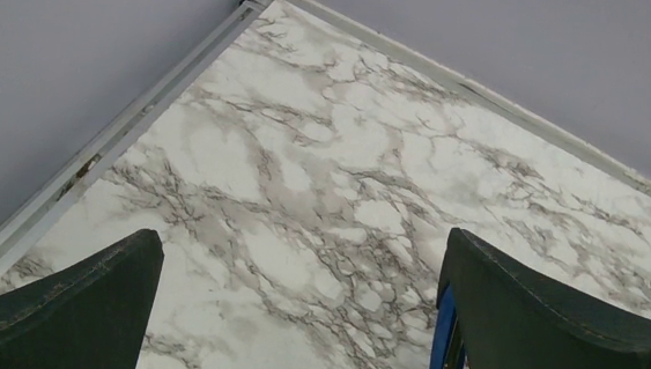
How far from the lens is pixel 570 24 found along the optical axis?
2.000 ft

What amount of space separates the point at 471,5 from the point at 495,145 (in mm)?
185

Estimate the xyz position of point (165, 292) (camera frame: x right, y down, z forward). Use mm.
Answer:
(-143, 96, 449)

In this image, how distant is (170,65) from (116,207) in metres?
0.236

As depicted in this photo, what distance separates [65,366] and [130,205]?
41.6cm

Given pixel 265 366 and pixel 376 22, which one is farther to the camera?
pixel 376 22

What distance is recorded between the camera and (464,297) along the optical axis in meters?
0.132

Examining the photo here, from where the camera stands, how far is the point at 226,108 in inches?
22.77

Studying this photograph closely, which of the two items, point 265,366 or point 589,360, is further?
point 265,366

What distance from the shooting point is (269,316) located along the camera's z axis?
0.461 metres

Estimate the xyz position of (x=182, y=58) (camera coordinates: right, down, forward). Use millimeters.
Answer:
(-188, -165, 652)

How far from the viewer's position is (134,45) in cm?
54.0

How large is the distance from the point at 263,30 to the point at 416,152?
10.25 inches

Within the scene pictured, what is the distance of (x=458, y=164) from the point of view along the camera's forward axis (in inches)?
24.46

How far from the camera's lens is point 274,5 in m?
0.699

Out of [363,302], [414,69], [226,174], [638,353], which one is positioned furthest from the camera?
[414,69]

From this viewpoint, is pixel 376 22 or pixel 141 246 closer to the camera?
pixel 141 246

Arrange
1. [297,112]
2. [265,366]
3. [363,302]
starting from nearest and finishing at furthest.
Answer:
[265,366]
[363,302]
[297,112]

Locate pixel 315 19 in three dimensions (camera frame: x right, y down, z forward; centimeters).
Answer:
(-1.5, -23.4, 70.5)

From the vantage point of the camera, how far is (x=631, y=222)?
644 millimetres

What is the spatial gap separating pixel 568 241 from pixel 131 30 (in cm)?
55.2

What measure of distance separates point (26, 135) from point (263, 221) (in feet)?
0.757

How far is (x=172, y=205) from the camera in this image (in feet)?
1.628
